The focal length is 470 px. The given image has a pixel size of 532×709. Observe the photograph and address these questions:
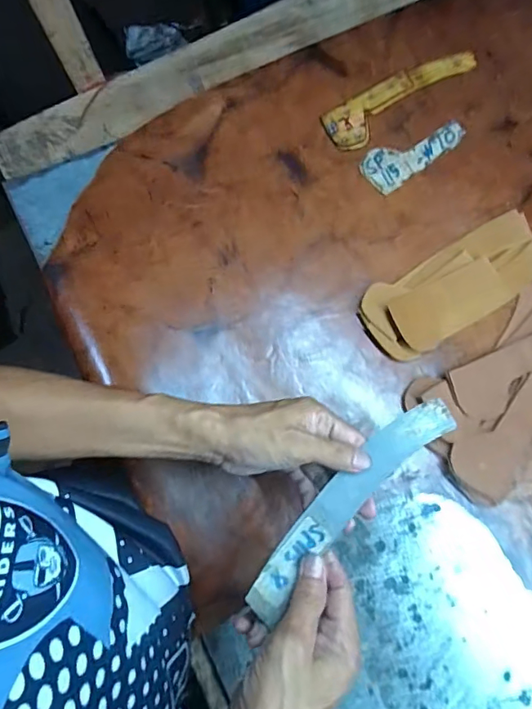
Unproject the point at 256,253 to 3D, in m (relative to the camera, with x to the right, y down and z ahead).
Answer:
(-0.012, -0.114, 0.514)

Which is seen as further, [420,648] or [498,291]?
[498,291]

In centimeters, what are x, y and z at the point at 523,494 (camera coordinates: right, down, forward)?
(24.9, 13.5, 47.3)

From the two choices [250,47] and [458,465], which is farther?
[250,47]

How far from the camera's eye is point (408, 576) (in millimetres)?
459

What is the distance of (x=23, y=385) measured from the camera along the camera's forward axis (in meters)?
0.352

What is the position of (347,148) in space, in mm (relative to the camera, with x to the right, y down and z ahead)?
(95, -243, 542)

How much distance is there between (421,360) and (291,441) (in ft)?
0.677

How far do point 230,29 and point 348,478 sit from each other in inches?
21.91

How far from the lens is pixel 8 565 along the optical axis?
0.216 m

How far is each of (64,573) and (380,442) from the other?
0.785 ft

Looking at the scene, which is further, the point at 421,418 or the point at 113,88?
the point at 113,88

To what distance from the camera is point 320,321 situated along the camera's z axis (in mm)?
504

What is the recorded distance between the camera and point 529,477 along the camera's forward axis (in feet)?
1.563

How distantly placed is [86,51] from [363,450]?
53.2cm

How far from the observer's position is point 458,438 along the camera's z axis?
18.55 inches

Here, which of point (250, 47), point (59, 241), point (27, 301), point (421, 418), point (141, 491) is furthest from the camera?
point (27, 301)

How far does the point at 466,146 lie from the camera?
53.8cm

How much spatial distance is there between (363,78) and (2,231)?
1246mm

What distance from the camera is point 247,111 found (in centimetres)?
53.9

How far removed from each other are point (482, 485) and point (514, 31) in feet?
1.751

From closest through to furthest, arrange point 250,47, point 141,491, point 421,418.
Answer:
point 421,418, point 141,491, point 250,47

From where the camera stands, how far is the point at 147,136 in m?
0.533
